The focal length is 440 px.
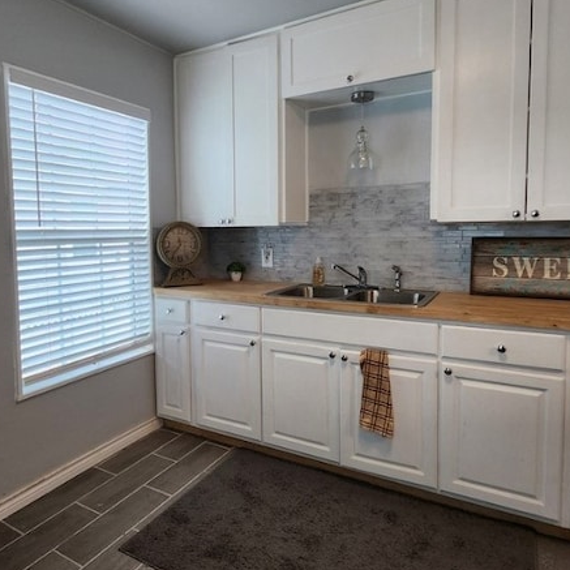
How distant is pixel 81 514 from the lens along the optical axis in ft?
6.62

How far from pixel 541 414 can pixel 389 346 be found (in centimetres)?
64

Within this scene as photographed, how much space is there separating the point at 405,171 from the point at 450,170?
48cm

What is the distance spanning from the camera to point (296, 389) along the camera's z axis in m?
2.38

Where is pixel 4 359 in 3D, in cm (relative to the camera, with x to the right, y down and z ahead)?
(-128, 34, 193)

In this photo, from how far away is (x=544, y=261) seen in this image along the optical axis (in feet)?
7.53

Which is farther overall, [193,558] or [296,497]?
[296,497]

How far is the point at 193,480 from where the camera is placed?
2.30 m

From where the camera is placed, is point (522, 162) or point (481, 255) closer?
point (522, 162)

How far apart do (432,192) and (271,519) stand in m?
1.70

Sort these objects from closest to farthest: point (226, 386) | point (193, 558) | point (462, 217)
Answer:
point (193, 558), point (462, 217), point (226, 386)

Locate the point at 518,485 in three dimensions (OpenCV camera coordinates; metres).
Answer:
(0.97, 0.83, 1.97)

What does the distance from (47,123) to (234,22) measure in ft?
3.78

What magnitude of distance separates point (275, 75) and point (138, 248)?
4.32 ft

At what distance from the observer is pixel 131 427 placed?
2.67m

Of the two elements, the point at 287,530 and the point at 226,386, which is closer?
the point at 287,530

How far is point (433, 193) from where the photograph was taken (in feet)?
7.21

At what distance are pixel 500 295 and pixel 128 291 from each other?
2.07 m

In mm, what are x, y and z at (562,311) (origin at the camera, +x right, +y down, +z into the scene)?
(1175, 105, 1976)

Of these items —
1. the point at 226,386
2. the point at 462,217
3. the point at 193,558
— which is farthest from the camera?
the point at 226,386

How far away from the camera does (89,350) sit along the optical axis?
2.37 meters

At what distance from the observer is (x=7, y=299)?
76.0 inches

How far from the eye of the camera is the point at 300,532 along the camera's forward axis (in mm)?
1949
